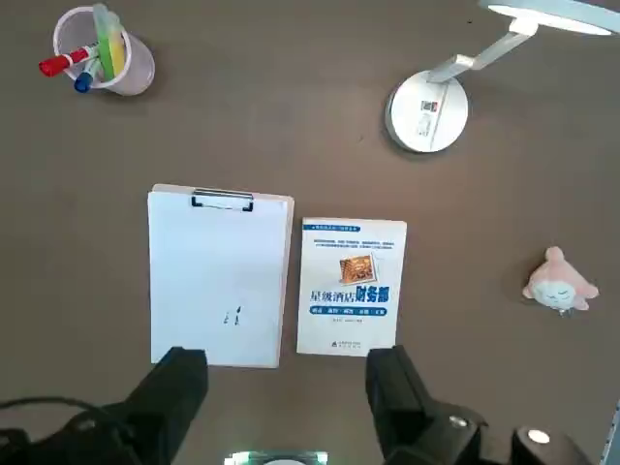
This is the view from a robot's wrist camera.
Does hugging the left side of the frame give more or less clearance from the white foldable desk lamp than hugging the right side? more
For someone behind the camera facing the same way, is the white foldable desk lamp on their right-hand side? yes
In standard image coordinates, where y grows downward, which of the blue-and-white paperback book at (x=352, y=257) or the white foldable desk lamp has the smaller y value? the white foldable desk lamp
